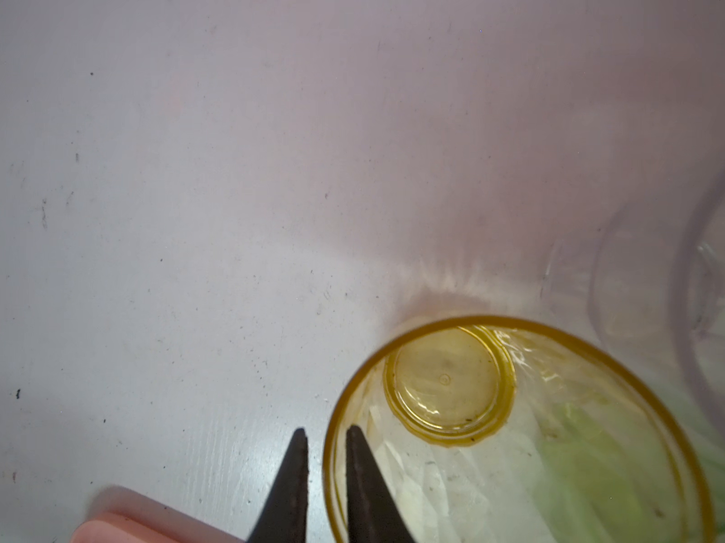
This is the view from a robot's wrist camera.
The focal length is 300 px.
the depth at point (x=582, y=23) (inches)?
6.3
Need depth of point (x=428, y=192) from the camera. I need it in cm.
16.9
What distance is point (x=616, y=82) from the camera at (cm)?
15.8
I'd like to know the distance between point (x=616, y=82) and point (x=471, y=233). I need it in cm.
8.8
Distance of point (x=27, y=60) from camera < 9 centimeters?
no
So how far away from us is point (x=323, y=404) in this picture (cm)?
17.8
